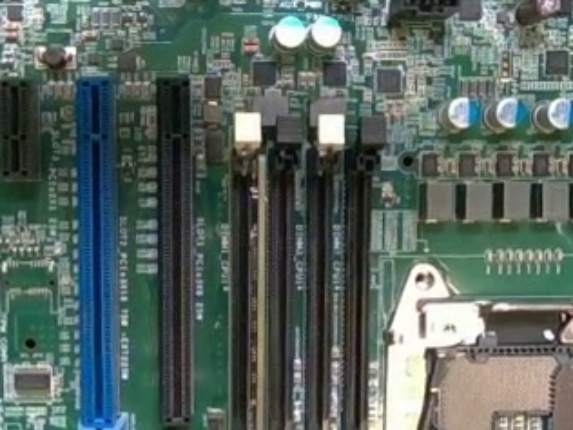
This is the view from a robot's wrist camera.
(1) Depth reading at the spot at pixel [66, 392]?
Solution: Seen from the camera, the spot at pixel [66, 392] lies at a depth of 7.4 in.
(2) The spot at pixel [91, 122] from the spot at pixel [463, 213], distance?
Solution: The direct distance between the spot at pixel [91, 122] and the spot at pixel [463, 213] works out to 4.0 in.
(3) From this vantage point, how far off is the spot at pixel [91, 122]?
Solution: The spot at pixel [91, 122] appears at a camera distance of 7.2 in.
